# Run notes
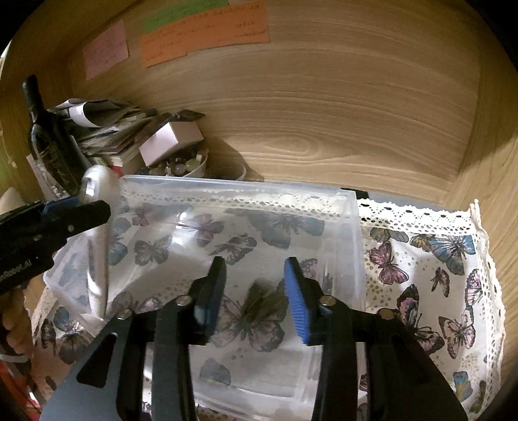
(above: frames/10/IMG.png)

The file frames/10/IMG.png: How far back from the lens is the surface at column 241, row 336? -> 141 mm
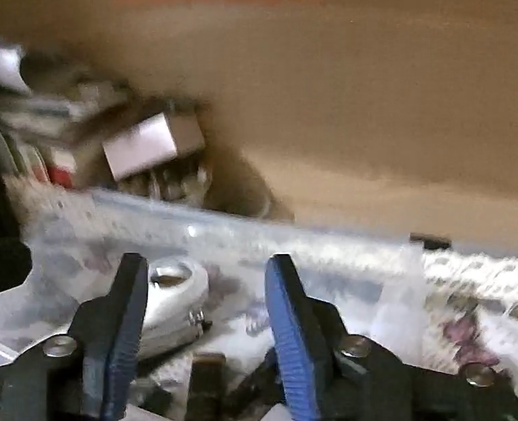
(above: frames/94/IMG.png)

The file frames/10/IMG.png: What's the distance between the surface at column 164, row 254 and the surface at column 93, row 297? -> 98 mm
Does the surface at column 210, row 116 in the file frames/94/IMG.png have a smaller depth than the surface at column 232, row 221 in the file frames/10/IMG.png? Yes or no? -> no
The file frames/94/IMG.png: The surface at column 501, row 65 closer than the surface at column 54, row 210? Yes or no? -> yes
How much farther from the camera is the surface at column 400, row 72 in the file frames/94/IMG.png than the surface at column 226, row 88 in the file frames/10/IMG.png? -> 97 mm
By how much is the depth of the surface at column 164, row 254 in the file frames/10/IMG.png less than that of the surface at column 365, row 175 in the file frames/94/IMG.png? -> 186 mm
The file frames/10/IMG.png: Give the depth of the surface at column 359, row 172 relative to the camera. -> 265 mm
